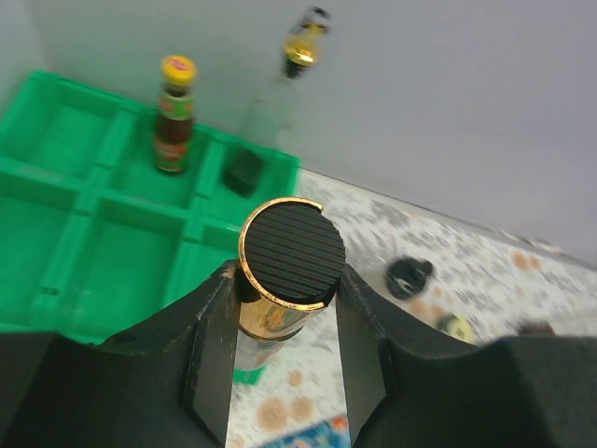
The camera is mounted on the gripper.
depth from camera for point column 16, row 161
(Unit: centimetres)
40.1

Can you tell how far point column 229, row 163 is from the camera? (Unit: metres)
0.536

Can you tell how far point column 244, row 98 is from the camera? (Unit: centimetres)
52.9

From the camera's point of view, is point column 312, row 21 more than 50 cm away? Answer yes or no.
no

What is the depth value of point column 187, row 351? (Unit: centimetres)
6.3

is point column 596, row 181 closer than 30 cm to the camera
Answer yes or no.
no

